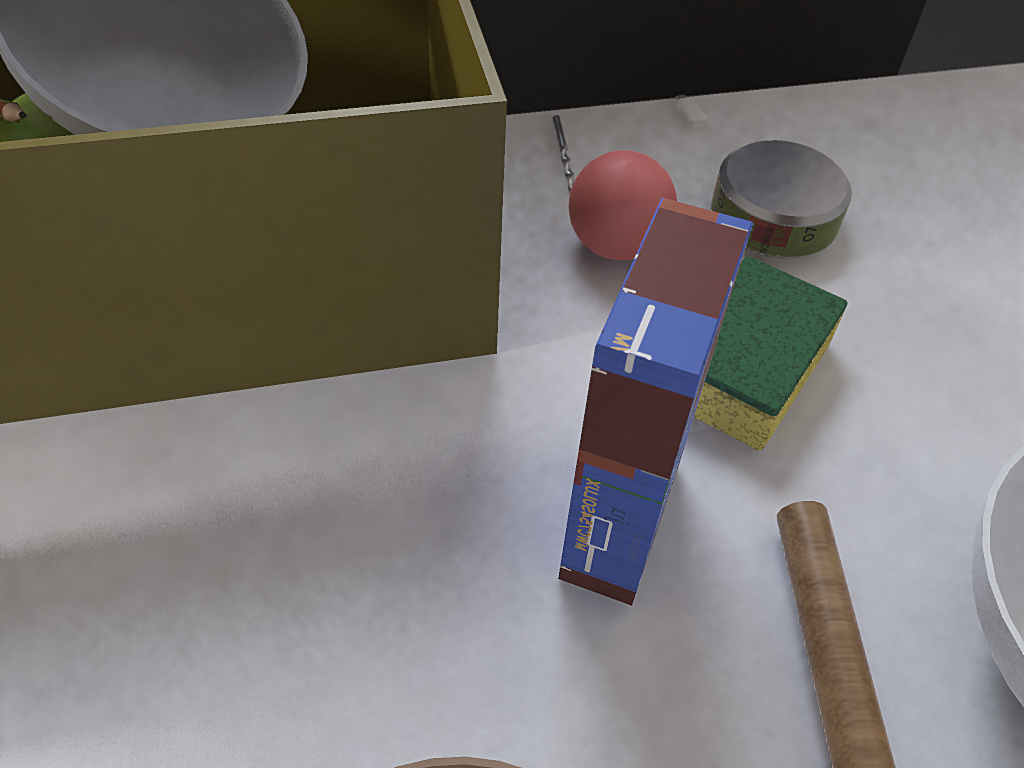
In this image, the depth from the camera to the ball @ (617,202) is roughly 55.7cm.
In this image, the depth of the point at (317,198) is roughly 44.0cm.
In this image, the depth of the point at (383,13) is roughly 58.5cm.
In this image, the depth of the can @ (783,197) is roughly 59.8cm.
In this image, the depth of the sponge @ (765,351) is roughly 51.1cm.
